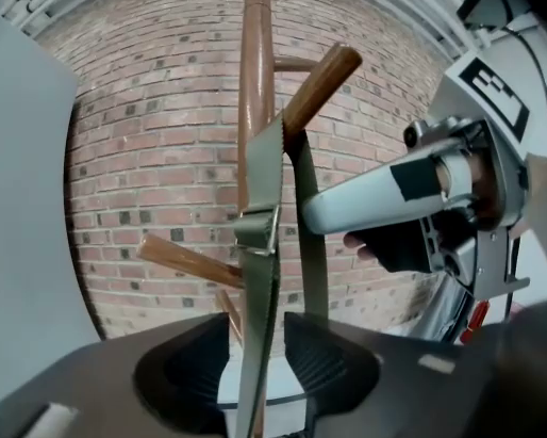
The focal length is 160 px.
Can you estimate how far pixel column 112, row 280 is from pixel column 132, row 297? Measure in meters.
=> 0.098 m.
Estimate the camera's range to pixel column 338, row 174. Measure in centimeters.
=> 51.9 cm.
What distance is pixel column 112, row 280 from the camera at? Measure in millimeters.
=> 380 mm.
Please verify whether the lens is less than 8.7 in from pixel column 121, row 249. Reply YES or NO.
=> NO.
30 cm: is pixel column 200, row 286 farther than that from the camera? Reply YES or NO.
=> YES.
